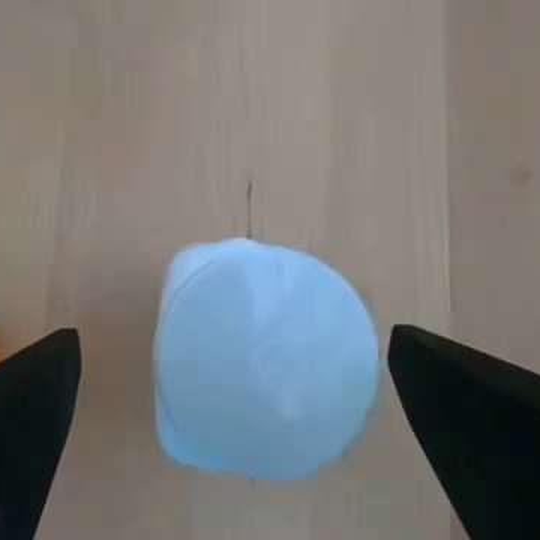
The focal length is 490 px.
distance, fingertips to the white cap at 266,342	1.1 inches.
